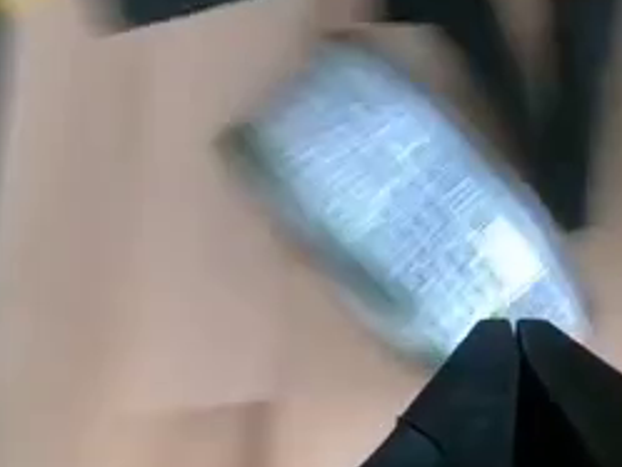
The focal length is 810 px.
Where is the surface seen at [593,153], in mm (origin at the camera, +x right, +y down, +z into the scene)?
(74, -21, 204)

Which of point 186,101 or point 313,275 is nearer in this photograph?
point 313,275

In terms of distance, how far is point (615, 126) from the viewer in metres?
0.213

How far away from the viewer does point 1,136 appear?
0.912ft

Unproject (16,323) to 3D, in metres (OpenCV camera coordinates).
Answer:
(-0.083, 0.026, 0.251)

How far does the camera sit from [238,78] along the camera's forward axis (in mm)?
257

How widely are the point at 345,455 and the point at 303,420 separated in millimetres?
15

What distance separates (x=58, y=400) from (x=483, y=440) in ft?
0.623

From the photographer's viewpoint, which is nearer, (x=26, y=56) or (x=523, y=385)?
(x=523, y=385)

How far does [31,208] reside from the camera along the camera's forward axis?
0.264 m

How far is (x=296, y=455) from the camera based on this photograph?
0.212 m

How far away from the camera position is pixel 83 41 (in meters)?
0.282

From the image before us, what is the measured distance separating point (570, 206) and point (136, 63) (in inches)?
5.82

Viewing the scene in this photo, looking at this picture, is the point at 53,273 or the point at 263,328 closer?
the point at 263,328

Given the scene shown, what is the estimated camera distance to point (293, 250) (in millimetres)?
231

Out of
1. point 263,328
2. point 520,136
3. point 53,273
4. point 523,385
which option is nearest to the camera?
point 523,385

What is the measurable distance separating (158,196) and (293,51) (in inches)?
2.36

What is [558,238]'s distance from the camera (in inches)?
8.18

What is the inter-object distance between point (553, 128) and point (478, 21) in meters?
0.035

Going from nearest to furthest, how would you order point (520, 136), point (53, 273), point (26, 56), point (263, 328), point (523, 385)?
point (523, 385) < point (520, 136) < point (263, 328) < point (53, 273) < point (26, 56)

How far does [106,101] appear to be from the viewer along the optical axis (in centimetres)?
27.1

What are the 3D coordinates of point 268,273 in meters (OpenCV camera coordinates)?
(-0.011, 0.011, 0.232)

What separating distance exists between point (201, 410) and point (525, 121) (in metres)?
0.114
